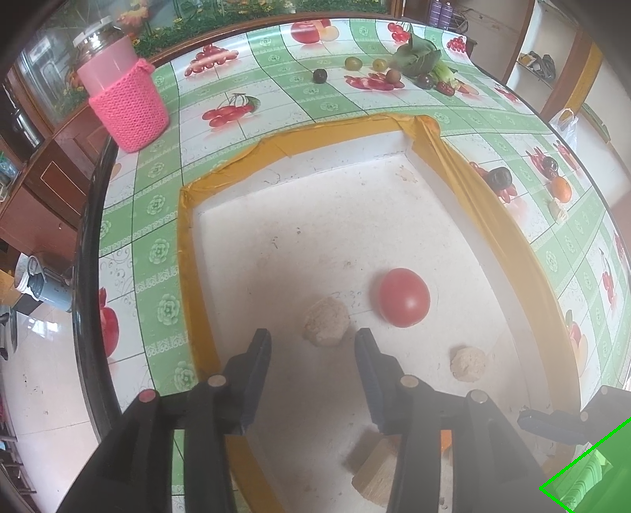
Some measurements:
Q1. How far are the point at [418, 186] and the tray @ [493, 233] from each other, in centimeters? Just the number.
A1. 7.2

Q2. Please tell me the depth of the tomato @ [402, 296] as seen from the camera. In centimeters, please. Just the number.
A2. 11.6

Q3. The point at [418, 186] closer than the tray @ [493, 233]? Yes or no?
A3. no

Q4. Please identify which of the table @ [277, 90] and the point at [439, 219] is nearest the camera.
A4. point at [439, 219]

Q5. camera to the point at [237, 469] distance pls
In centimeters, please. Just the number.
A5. 7.7

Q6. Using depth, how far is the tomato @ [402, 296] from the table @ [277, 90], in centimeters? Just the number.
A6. 28.2

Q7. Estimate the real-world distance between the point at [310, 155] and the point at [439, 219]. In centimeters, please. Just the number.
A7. 10.5

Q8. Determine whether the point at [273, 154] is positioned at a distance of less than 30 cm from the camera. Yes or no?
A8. yes

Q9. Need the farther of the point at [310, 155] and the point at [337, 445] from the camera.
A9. point at [310, 155]

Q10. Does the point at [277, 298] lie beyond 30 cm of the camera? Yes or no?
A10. no

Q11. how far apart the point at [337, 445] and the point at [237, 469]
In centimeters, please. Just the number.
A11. 5.8

